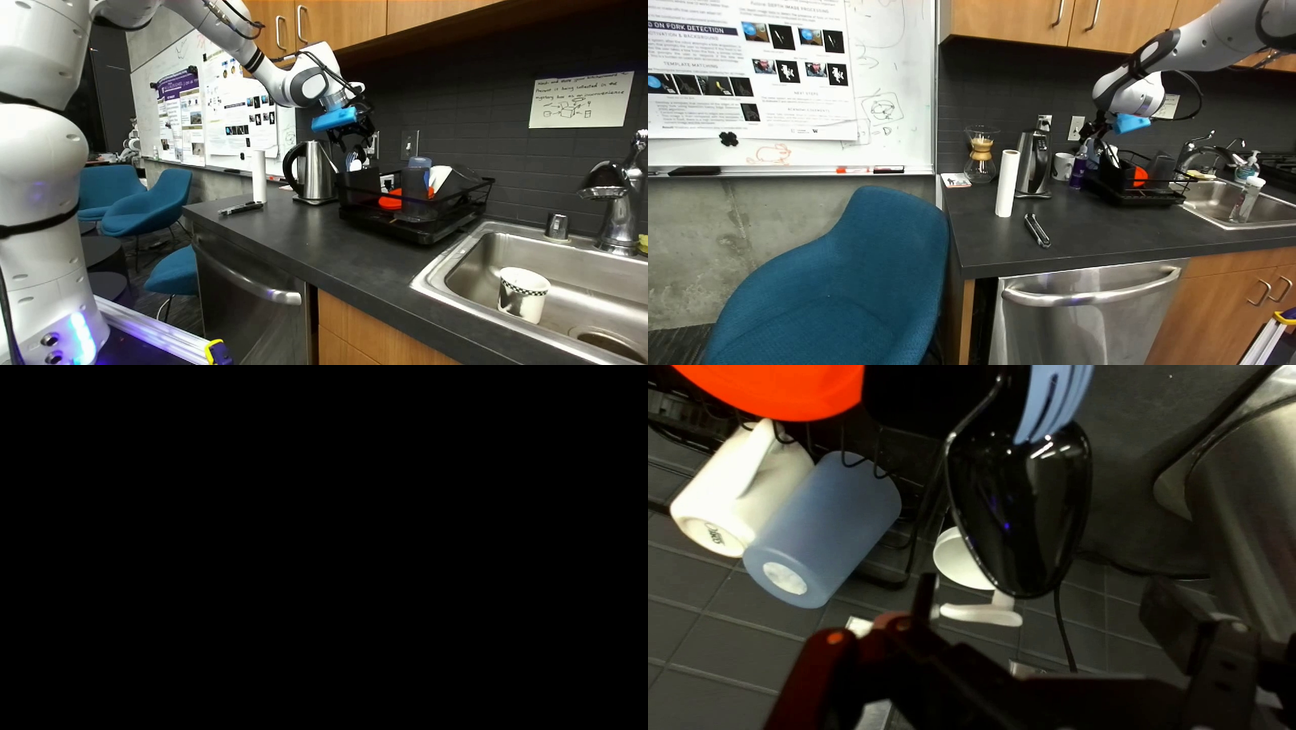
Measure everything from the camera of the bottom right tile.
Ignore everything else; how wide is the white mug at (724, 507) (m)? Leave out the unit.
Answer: 0.068
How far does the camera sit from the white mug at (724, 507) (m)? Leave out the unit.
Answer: 0.281
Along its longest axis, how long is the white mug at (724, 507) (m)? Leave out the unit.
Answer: 0.116
